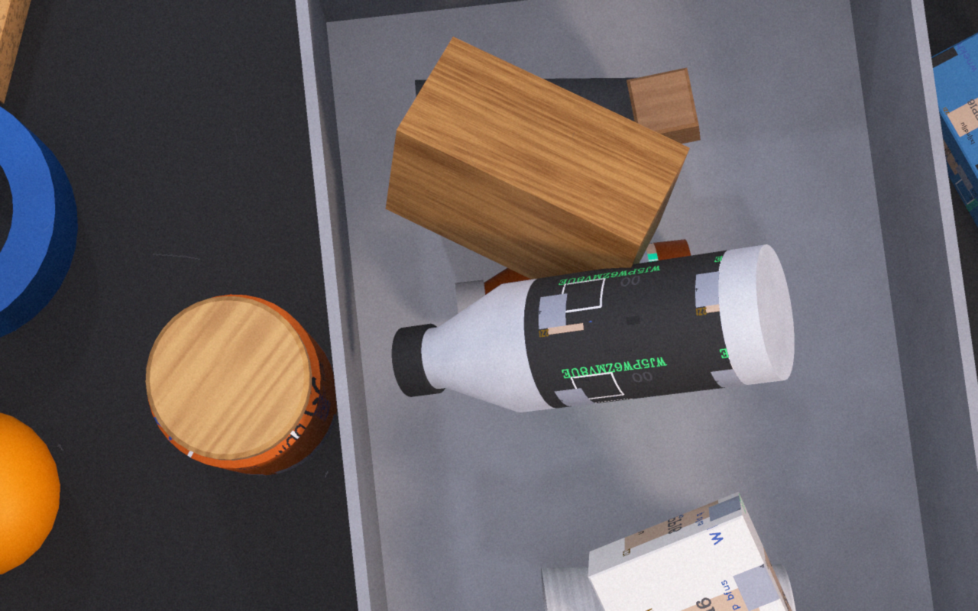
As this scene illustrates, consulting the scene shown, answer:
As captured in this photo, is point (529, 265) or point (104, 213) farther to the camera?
point (104, 213)

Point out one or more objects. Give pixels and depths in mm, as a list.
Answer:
- block [528,169]: 775 mm
- jar [241,386]: 788 mm

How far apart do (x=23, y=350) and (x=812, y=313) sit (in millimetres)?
371

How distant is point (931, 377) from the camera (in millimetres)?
850

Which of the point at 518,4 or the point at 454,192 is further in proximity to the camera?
the point at 518,4

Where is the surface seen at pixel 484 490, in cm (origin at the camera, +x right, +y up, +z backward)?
(-0.2, -8.6, -90.3)

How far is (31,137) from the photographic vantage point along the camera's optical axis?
878mm

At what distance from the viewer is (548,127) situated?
0.785 metres

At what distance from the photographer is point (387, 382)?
90.9cm

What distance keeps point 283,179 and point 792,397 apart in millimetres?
261

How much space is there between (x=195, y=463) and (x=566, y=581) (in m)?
0.188

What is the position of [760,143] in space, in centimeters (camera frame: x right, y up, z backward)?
(12.9, 7.7, -92.2)

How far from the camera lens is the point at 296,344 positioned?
79.0 cm

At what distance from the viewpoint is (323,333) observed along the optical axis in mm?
915

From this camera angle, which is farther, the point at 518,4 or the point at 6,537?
the point at 518,4

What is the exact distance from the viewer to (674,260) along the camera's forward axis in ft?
2.547

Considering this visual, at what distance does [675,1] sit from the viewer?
36.63 inches

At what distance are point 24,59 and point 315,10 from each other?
0.165 meters
